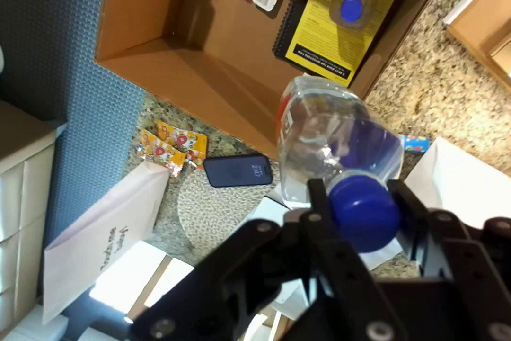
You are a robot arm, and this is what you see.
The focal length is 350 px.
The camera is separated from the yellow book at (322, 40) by 657 millimetres.
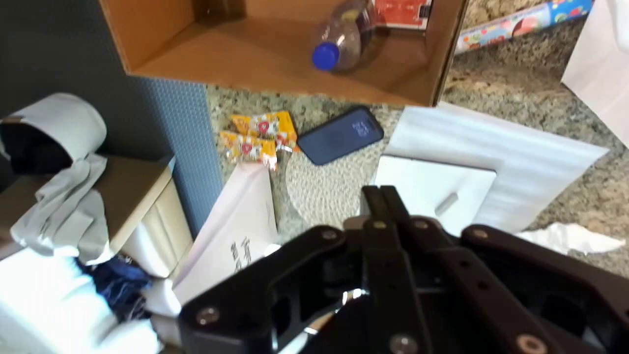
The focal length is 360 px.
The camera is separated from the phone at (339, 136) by 628 millimetres.
